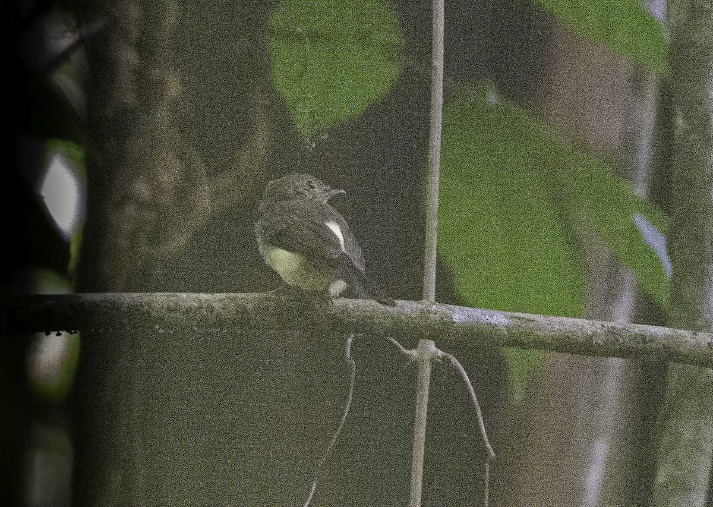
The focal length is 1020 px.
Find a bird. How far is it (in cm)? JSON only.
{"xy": [311, 239], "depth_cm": 58.3}
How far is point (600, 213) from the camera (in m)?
0.67
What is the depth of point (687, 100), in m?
0.69
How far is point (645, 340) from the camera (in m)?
0.66
